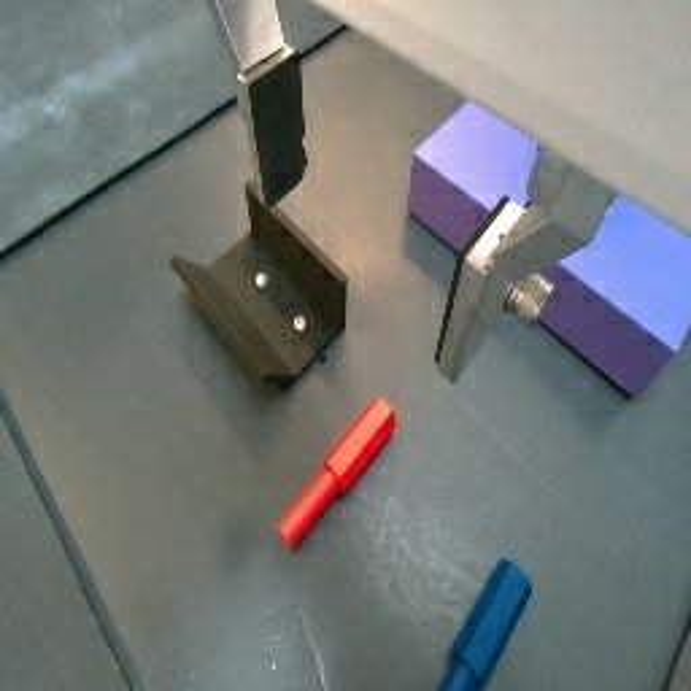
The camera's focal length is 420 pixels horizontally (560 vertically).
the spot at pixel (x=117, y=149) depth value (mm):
431
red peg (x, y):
(x=338, y=473)
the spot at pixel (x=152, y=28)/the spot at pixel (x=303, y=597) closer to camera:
spot at pixel (x=303, y=597)
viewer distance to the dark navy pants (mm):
Can't see any dark navy pants.
